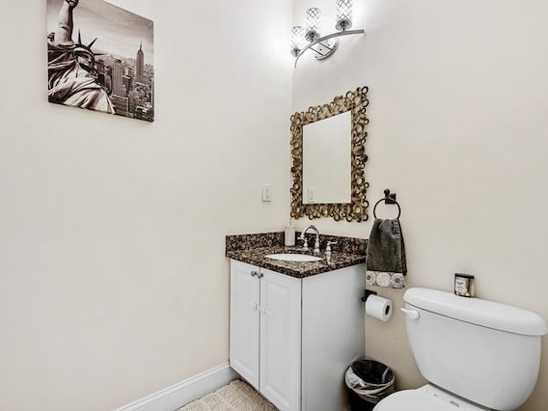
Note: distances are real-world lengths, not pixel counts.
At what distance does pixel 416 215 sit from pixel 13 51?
1.90m

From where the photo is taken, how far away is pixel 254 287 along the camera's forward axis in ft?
4.86

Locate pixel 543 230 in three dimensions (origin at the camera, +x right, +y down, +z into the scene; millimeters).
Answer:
(1005, 91, 978)

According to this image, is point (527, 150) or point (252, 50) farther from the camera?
point (252, 50)

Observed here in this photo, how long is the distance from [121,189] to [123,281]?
0.45 metres

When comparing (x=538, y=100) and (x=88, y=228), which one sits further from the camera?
(x=88, y=228)

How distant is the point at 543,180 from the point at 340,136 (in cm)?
98

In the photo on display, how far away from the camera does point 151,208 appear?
1.44 metres

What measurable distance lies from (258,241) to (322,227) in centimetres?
45

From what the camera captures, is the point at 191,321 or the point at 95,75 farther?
the point at 191,321

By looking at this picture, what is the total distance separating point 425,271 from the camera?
1301 mm

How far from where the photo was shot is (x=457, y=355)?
1012 mm

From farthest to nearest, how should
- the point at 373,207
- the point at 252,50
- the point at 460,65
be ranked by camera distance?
the point at 252,50 → the point at 373,207 → the point at 460,65

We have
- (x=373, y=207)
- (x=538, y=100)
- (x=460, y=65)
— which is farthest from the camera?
(x=373, y=207)

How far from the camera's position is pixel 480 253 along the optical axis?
113cm

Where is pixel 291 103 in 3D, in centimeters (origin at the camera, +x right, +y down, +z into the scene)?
(14, -77, 205)

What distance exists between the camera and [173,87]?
1514 mm

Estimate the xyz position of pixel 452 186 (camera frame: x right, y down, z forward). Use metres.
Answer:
(0.82, -0.09, 1.21)

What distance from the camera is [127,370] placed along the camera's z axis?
4.52ft

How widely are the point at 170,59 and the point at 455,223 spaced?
5.50 feet

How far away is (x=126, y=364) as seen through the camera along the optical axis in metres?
1.38

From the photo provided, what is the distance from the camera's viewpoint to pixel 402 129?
140cm

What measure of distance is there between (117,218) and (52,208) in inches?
9.7
